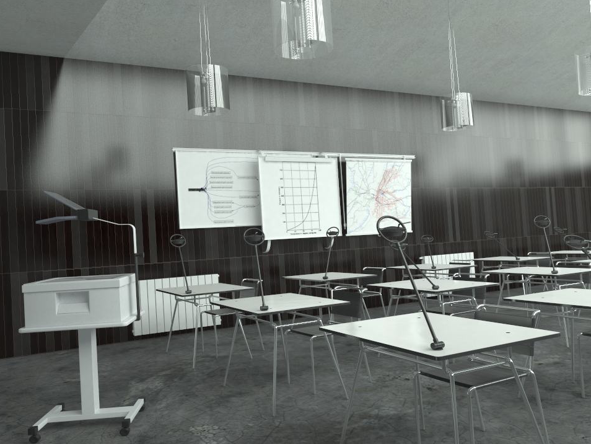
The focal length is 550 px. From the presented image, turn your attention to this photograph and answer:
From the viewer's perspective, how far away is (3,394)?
437cm

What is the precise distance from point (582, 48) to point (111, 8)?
4520 millimetres

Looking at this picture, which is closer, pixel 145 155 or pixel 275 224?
pixel 145 155

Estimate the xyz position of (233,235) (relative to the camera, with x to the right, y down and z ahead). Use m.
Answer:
(-0.79, 0.17, 7.03)

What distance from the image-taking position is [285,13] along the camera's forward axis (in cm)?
320

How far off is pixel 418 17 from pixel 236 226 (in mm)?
3457

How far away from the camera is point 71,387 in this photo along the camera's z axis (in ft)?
14.7

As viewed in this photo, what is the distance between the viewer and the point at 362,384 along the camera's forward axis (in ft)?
13.4

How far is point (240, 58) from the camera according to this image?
6883mm

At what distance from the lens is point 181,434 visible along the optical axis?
3.27 metres

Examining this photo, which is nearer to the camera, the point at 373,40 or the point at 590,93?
the point at 590,93

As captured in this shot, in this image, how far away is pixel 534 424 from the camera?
2.36 metres

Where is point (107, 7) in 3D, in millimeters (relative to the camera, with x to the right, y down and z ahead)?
(-1918, -2191, 5614)

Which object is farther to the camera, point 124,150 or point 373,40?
point 373,40

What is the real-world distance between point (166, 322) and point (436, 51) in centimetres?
508

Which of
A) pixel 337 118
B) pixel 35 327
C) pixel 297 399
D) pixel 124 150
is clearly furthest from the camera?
pixel 337 118

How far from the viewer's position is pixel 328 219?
7459 millimetres

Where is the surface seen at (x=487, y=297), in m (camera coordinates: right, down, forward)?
(2.98, 1.17, 8.52)

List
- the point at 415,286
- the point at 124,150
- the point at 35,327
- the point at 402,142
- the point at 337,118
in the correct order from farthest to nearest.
1. the point at 402,142
2. the point at 337,118
3. the point at 124,150
4. the point at 35,327
5. the point at 415,286

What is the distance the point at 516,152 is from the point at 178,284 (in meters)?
6.47

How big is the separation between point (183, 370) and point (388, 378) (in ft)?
5.95

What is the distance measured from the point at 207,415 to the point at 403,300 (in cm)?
520

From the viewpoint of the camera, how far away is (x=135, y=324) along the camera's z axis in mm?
6339
